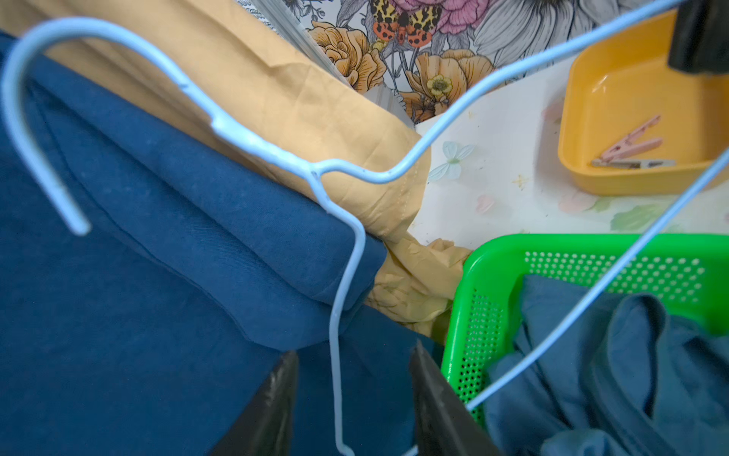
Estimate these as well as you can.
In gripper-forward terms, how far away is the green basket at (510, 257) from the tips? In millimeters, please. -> 210 millimeters
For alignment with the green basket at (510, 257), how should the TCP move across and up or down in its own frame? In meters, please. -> right: 0.197 meters / down: 0.099 meters
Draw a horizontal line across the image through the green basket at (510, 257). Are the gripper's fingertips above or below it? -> below
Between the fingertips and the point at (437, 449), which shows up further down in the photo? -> the point at (437, 449)
